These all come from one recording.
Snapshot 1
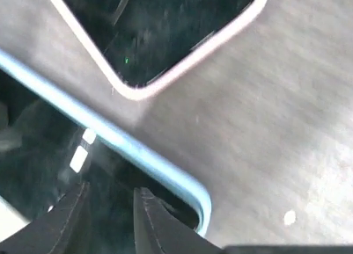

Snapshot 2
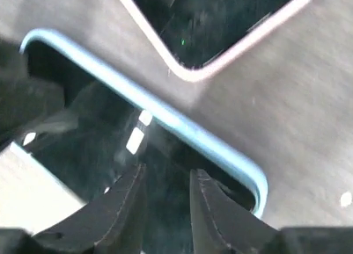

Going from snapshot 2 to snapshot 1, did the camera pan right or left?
Right.
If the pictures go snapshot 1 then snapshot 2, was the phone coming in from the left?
Yes.
